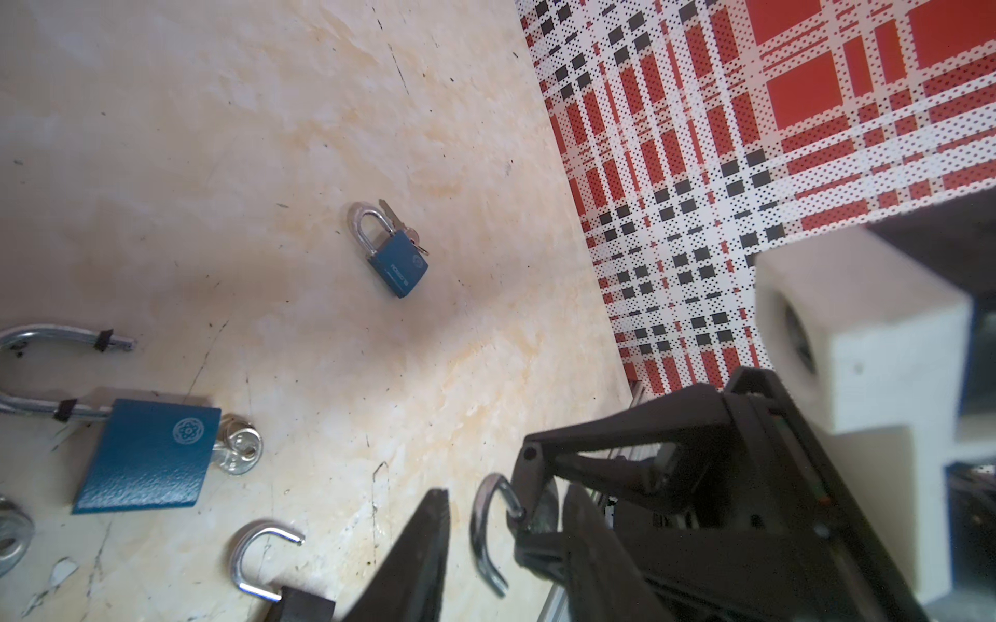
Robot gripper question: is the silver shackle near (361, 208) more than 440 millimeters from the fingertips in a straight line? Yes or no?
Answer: No
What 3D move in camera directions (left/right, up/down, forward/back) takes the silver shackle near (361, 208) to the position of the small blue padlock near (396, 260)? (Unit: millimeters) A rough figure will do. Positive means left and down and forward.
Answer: (-25, +35, +1)
